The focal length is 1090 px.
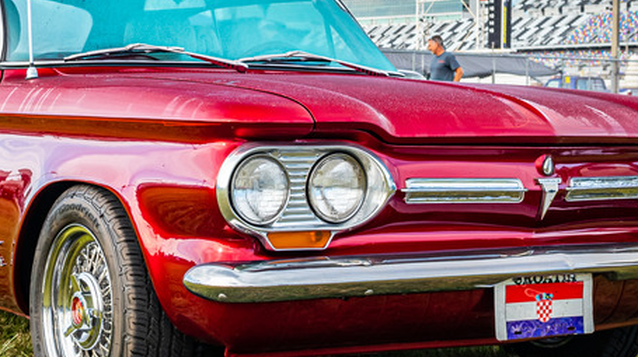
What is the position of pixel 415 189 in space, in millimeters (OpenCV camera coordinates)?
(239, 28, 2733)

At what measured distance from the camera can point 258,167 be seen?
259 cm

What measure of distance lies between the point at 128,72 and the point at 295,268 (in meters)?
1.11

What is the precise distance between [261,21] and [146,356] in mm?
1556

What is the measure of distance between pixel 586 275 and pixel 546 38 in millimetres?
67964

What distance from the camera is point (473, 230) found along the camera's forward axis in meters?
2.85

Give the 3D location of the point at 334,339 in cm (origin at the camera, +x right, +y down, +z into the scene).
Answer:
(4, 40, 276)

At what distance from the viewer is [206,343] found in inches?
111

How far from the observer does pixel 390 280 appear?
104 inches

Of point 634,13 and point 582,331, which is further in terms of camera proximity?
point 634,13

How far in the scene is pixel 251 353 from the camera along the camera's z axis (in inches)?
108

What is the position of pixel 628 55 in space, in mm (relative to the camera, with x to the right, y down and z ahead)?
(18270, -7311, 65844)

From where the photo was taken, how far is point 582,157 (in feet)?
9.95

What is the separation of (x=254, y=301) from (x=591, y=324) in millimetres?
1044

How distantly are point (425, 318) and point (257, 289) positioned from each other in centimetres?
52

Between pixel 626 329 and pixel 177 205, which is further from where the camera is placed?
pixel 626 329

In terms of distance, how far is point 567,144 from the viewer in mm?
2984

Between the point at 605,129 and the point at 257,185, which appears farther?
the point at 605,129

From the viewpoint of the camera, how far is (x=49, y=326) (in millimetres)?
3179

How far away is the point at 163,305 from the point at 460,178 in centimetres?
81

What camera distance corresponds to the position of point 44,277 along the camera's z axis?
315 centimetres

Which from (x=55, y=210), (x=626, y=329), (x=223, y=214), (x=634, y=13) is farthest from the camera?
(x=634, y=13)

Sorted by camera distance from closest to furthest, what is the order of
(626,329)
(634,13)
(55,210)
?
(55,210), (626,329), (634,13)
